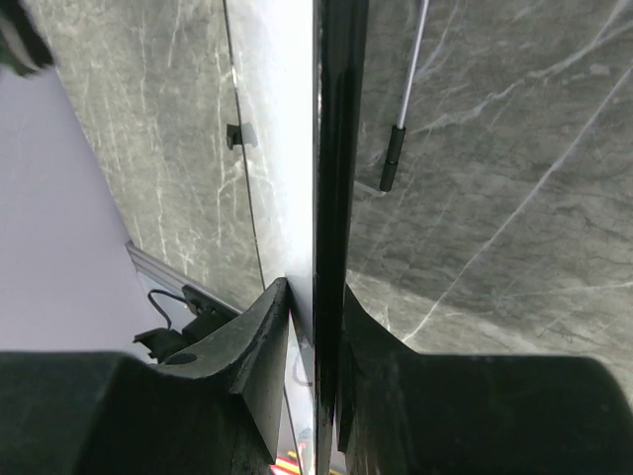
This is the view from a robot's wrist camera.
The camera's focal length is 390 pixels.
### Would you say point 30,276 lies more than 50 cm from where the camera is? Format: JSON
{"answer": true}

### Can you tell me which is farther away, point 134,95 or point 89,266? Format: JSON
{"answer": "point 89,266"}

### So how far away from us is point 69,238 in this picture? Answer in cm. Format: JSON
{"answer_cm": 71.9}

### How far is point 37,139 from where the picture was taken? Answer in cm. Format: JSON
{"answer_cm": 62.8}

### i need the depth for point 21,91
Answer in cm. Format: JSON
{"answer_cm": 59.4}

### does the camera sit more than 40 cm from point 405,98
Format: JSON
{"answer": false}

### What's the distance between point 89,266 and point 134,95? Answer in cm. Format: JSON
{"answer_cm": 42.6}

